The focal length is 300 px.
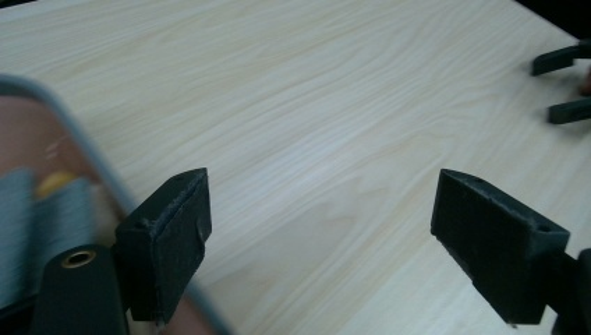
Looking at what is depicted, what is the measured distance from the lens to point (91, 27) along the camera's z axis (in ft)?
0.96

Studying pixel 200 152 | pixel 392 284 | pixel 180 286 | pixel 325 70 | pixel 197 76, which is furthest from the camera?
pixel 325 70

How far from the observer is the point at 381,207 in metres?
0.24

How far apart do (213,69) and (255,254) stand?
18.1 cm

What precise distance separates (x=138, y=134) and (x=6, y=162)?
82 millimetres

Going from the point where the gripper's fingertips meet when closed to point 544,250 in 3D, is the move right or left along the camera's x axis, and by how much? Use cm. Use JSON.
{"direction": "right", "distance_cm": 4.3}

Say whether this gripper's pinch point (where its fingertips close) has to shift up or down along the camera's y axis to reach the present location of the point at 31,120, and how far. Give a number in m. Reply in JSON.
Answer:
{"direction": "up", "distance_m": 0.033}

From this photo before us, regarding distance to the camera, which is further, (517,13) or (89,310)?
(517,13)

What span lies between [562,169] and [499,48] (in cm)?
18.1

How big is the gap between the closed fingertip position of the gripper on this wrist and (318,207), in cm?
12.2

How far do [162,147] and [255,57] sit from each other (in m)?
0.13

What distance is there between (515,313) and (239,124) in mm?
227

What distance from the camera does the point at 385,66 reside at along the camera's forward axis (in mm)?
331

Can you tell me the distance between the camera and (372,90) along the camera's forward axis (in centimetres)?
30.8

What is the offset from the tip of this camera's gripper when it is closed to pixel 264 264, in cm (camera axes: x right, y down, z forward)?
(-3.1, 5.8, 9.2)

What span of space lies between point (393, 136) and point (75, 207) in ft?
0.80

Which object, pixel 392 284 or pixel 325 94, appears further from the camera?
pixel 325 94

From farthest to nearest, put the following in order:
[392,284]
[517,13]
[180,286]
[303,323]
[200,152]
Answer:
[517,13], [200,152], [392,284], [303,323], [180,286]

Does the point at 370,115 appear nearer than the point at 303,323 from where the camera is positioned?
No

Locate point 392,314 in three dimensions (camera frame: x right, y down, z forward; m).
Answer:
(0.065, 0.099, 0.202)

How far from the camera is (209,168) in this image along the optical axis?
0.23 metres

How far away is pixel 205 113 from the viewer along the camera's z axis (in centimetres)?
26.1

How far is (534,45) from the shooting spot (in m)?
0.40

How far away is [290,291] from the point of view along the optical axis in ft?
0.66

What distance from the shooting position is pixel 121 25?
0.30 m

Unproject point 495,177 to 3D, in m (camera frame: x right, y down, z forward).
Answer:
(0.183, 0.009, 0.275)

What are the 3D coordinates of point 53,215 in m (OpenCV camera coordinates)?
(-0.104, 0.020, 0.128)
